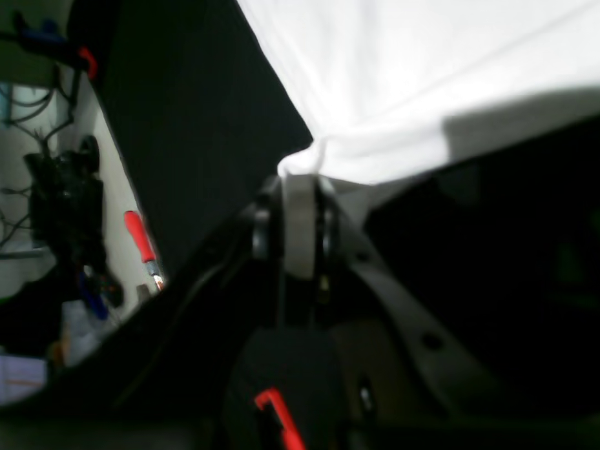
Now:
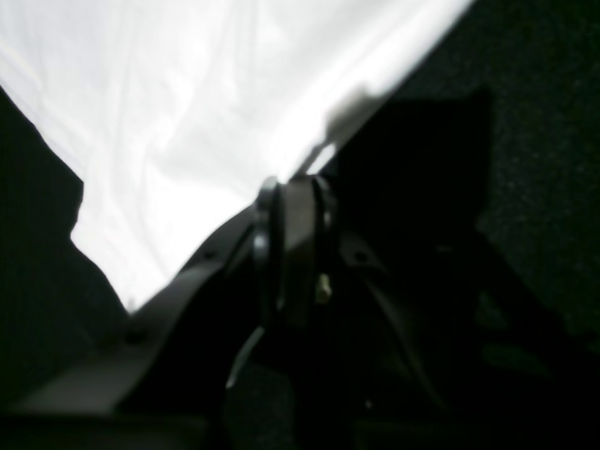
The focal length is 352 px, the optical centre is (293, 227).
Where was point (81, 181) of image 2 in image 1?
[283, 86]
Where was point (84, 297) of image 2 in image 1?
[253, 167]
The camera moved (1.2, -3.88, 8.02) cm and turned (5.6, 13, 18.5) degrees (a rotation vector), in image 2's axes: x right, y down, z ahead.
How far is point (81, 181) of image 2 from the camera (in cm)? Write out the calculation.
In image 1: (283, 86)
Lens distortion: small
Without the rotation = (283, 86) rotated by (-5.6, -13, -18.5) degrees = (164, 142)
Disparity in x = 164 - 81 = 83 px
Pixels from centre = 164 - 293 = -129 px
Depth = (focal length * move right - pixels from centre * move ahead) / disparity = (352 * 1.2 - (-129) * 8.02) / 83 = (422.4 - (-1034.58)) / 83 = 1456.98 / 83 = 17.6 cm
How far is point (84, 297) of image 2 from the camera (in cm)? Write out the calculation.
In image 1: (253, 167)
Lens distortion: small
Without the rotation = (253, 167) rotated by (-5.6, -13, -18.5) degrees = (158, 229)
Disparity in x = 158 - 84 = 74 px
Pixels from centre = 158 - 293 = -135 px
Depth = (focal length * move right - pixels from centre * move ahead) / disparity = (352 * 1.2 - (-135) * 8.02) / 74 = (422.4 - (-1082.7)) / 74 = 1505.1 / 74 = 20.3 cm
